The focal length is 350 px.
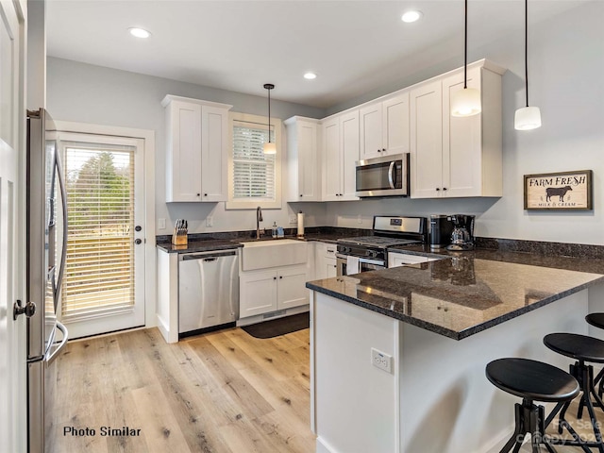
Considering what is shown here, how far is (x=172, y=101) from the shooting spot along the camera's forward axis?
11.8ft

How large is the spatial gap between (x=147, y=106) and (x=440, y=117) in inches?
117

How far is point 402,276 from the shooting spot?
1.89 metres

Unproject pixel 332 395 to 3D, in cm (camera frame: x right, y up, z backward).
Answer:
(15, -82, -167)

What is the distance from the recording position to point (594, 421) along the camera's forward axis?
1726 mm

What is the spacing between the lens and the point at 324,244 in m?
4.09

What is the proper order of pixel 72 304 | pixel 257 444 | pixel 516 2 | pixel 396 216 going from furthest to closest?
pixel 396 216
pixel 72 304
pixel 516 2
pixel 257 444

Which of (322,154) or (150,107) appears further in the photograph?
(322,154)

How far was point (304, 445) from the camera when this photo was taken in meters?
1.88

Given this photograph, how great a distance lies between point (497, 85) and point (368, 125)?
1312 mm

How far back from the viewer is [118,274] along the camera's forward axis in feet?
11.9

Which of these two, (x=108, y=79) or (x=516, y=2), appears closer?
(x=516, y=2)

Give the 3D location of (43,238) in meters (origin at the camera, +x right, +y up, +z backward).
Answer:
(-1.04, -0.05, -1.39)

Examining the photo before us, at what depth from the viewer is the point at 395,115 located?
11.6 ft

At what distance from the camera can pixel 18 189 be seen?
4.14 feet

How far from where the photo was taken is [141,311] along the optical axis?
3.74m

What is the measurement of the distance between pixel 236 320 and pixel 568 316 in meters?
2.91

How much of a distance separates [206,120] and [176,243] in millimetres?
1366

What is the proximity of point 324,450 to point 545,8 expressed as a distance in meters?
3.29

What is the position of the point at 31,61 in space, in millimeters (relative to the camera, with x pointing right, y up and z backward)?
(-1233, 751, -1577)

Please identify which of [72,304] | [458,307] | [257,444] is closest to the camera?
[458,307]

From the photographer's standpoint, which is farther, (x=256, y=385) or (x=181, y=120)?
(x=181, y=120)

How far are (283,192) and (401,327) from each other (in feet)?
11.6
